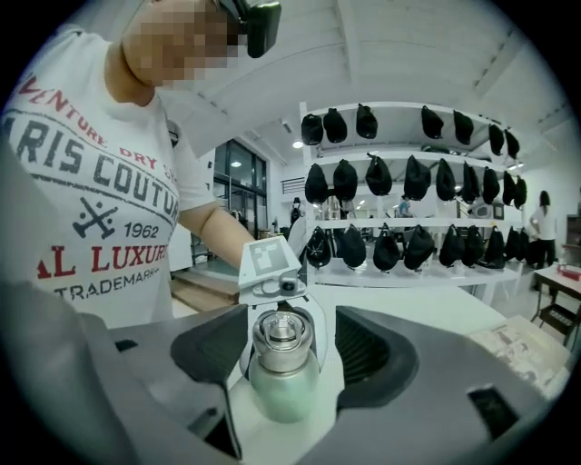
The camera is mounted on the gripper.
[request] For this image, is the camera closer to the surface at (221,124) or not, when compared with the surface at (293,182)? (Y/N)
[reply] Y
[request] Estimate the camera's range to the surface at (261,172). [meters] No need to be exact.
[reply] I'd estimate 6.4 meters.
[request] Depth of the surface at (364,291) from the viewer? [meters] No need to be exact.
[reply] Depth: 0.4 meters.
